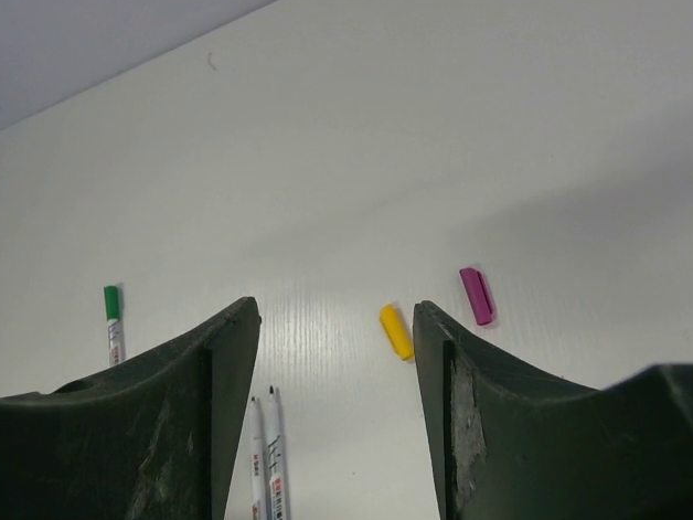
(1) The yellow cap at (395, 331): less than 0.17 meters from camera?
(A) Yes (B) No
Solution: (B)
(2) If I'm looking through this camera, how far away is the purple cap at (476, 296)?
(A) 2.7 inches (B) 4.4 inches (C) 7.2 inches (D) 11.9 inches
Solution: (D)
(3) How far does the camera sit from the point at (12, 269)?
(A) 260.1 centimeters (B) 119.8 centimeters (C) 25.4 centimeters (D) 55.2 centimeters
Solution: (D)
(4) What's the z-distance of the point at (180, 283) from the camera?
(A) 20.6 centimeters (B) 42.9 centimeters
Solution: (B)
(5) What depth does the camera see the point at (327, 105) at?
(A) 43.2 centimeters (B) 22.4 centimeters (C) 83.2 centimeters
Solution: (A)
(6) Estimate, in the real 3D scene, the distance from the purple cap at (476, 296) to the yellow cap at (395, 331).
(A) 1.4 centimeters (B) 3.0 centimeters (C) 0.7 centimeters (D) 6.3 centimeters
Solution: (D)
